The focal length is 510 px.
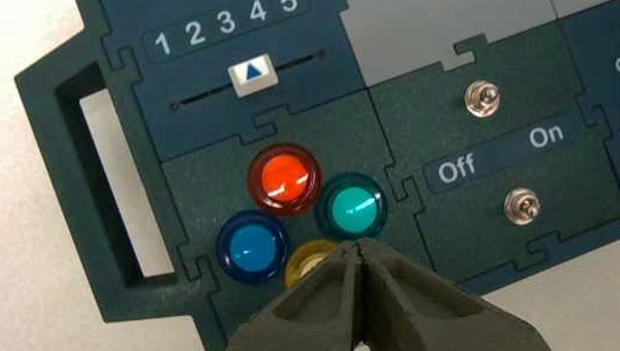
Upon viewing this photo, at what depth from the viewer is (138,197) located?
318 mm

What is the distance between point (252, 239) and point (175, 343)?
14.4cm

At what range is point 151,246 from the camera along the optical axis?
0.32 m

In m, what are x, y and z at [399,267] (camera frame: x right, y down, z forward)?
(0.017, 0.017, 0.096)

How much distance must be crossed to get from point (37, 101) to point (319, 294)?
18.6cm

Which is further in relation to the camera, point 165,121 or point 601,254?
point 601,254

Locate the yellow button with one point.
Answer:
[307, 260]

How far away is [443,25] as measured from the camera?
234mm

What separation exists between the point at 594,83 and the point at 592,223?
6.7 centimetres

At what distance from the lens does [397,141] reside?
23.2 cm

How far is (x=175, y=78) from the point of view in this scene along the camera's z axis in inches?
8.90

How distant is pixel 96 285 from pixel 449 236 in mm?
158

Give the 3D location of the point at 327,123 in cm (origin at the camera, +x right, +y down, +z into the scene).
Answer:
(0.8, -2.3, 23.0)

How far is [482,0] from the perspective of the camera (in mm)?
235

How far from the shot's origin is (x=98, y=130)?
319 mm

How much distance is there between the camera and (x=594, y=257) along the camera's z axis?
1.090 feet

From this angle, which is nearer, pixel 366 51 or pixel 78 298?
pixel 366 51
